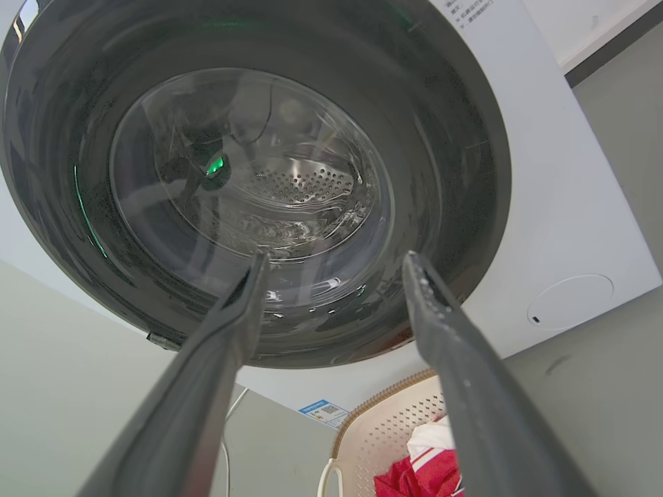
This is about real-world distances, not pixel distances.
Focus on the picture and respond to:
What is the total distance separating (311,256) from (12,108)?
1.099 ft

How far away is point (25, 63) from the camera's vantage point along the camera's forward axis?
0.27 metres

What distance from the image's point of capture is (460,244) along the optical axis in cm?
34.2

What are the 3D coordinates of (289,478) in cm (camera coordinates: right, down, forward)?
(-9.8, 53.0, 78.3)

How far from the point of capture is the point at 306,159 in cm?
38.1

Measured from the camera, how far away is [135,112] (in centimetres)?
30.2

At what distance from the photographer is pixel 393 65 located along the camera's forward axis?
0.803 ft

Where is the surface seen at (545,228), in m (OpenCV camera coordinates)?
(0.242, -0.023, 0.384)

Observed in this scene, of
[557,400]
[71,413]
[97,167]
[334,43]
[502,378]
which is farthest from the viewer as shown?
[71,413]

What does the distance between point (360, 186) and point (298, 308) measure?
0.611ft

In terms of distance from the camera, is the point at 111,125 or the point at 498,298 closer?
the point at 111,125

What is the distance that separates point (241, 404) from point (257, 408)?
0.10 meters

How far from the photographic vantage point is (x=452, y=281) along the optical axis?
1.201 ft

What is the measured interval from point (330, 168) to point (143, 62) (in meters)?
0.20

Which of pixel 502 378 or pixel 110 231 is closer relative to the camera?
pixel 502 378

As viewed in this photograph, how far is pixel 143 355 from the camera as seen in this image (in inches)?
45.88

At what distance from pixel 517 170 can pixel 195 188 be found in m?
0.35

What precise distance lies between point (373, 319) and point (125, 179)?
12.68 inches

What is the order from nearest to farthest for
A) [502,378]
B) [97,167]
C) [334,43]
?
1. [502,378]
2. [334,43]
3. [97,167]

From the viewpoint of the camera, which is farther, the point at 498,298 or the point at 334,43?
the point at 498,298

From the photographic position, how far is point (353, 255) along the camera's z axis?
1.397 ft

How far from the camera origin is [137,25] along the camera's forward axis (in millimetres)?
242

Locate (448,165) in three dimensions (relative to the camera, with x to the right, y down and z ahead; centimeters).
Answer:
(10.1, -7.2, 29.4)
